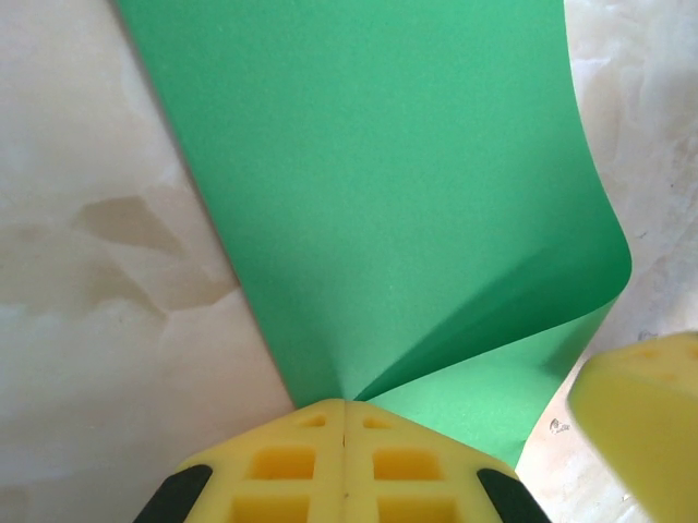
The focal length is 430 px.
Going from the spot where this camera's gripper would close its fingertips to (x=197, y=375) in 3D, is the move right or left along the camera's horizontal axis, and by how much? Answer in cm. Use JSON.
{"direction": "left", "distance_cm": 2.7}

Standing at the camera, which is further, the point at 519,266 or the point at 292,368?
the point at 519,266

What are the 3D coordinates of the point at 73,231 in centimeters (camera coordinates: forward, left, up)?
(6.3, 4.0, 0.5)

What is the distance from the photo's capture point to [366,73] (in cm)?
8.0

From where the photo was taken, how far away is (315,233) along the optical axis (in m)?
0.08

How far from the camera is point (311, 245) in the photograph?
0.08 meters

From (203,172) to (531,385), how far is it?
0.11 m

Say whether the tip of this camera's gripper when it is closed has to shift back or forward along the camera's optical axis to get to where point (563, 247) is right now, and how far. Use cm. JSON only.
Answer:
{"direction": "forward", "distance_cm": 2.7}

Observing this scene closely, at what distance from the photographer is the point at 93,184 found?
0.06 meters

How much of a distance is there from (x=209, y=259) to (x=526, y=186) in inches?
3.11

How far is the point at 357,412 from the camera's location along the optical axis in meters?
0.08

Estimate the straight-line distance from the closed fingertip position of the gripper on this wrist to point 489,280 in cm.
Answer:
4.9

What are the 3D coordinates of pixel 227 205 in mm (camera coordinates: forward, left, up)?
(73, 19, 10)

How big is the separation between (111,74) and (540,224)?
0.10 meters

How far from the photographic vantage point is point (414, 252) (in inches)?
3.71

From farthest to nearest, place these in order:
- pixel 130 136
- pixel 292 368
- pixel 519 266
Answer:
1. pixel 519 266
2. pixel 292 368
3. pixel 130 136

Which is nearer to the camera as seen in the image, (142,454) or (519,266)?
(142,454)

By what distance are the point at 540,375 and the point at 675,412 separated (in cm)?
5.8

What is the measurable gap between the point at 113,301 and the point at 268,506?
3.9 cm

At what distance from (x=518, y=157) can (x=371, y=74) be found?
46 millimetres

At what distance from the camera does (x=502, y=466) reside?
0.07 metres

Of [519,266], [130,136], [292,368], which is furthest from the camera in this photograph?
[519,266]

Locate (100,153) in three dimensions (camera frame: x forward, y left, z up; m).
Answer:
(0.063, 0.036, 0.017)

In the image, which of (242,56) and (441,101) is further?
(441,101)

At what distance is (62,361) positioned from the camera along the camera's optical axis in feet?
0.22

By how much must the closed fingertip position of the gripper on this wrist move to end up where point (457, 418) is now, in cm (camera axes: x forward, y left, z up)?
(2.0, -3.0, -0.7)

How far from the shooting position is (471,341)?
109 mm
